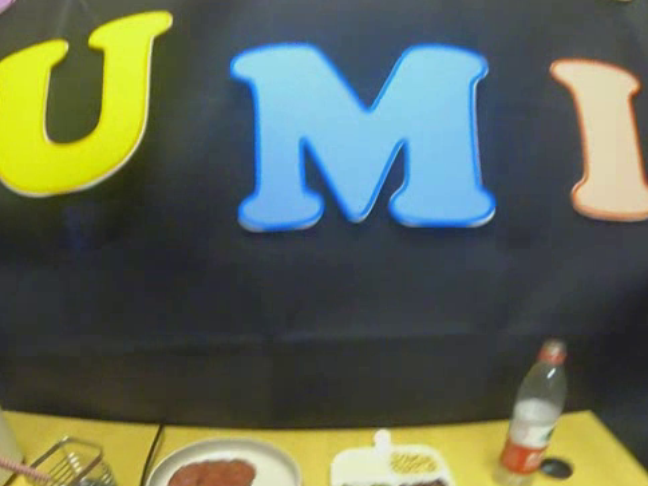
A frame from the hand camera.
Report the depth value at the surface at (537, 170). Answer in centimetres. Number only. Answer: 54.9
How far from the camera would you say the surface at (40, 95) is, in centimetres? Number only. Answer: 50.9
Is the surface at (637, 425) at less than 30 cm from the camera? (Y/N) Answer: N
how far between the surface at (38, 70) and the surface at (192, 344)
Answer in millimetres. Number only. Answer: 548
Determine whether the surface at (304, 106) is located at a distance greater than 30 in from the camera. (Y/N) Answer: N
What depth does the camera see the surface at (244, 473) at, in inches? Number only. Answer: 18.9
